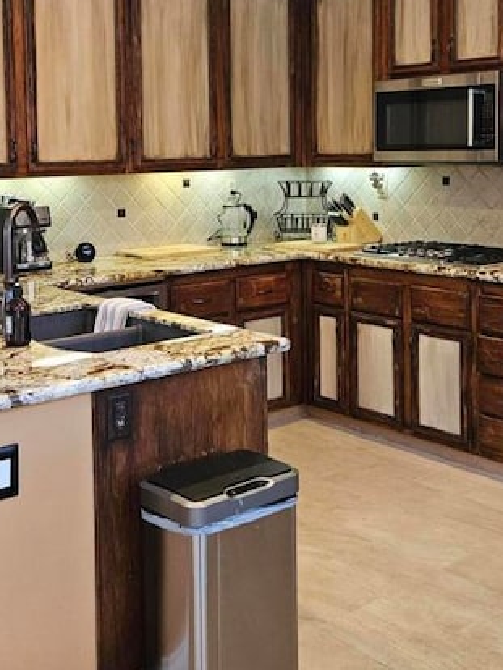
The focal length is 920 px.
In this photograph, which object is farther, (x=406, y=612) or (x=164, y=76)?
(x=164, y=76)

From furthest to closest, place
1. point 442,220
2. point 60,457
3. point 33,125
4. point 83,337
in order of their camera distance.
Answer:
point 442,220 > point 33,125 > point 83,337 > point 60,457

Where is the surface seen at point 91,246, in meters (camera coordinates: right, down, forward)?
(-0.84, -0.46, 4.82)

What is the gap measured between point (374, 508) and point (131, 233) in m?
2.06

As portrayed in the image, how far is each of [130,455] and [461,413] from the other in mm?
2283

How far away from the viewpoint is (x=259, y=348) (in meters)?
2.76

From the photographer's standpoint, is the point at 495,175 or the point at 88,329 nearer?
the point at 88,329

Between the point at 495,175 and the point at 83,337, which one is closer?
the point at 83,337

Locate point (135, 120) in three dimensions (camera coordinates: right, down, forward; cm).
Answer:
(-61, -112, 474)

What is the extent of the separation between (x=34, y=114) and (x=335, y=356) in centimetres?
206

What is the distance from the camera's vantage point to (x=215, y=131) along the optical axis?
5.12 m

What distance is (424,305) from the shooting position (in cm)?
454

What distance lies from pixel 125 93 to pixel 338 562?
254 cm

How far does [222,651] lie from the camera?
2472 mm

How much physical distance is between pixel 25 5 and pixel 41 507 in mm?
2759

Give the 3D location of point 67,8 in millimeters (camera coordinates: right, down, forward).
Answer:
(-912, -1600, 4385)

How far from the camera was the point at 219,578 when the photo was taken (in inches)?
95.6

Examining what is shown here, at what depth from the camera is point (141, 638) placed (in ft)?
9.08

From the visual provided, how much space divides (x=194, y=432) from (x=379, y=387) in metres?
2.30

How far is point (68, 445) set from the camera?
7.97 ft

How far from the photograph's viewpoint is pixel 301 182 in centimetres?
590

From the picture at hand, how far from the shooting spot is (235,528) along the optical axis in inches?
95.7

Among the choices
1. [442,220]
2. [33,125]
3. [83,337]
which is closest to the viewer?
[83,337]
